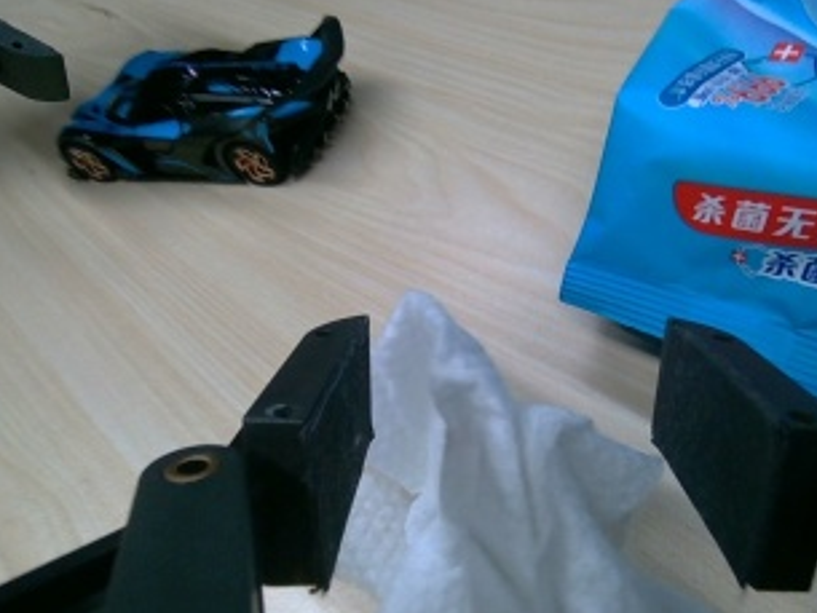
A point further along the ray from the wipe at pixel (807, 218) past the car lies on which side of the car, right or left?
left
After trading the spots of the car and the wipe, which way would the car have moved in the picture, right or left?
right
